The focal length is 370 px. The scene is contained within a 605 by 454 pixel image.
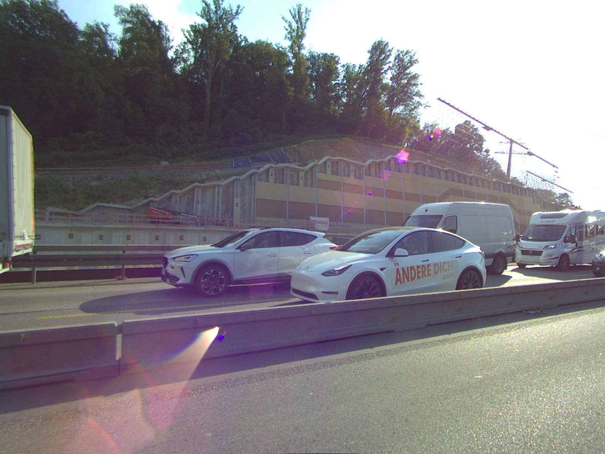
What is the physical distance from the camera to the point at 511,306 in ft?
23.0

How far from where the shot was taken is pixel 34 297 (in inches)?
305

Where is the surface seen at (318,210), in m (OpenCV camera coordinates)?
(2.43, -2.40, 56.47)

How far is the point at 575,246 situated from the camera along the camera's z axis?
1642cm

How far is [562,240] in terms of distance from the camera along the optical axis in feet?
52.2

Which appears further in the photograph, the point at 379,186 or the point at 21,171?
the point at 379,186

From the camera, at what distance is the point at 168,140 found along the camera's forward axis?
71512 mm

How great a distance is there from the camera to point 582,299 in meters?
8.30

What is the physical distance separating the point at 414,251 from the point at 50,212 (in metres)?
39.1

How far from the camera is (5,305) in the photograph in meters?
7.17

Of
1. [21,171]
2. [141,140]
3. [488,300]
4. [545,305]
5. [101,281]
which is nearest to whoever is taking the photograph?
[488,300]

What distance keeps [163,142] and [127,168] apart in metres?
18.7

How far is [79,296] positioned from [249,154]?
60.3m

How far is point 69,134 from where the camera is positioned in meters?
68.6

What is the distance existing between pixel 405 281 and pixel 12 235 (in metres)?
7.59

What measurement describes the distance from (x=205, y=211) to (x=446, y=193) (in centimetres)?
5052

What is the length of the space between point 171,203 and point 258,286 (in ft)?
132

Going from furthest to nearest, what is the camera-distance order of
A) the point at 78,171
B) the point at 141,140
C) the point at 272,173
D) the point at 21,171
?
the point at 141,140, the point at 78,171, the point at 272,173, the point at 21,171

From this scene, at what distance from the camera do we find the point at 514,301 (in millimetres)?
7259

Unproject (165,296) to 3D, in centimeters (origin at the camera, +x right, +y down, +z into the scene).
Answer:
(-290, 142, 810)

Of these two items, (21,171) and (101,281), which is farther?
(101,281)

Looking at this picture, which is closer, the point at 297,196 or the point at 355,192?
the point at 297,196

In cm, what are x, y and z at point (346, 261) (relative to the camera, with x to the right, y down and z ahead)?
(85, 63, 701)
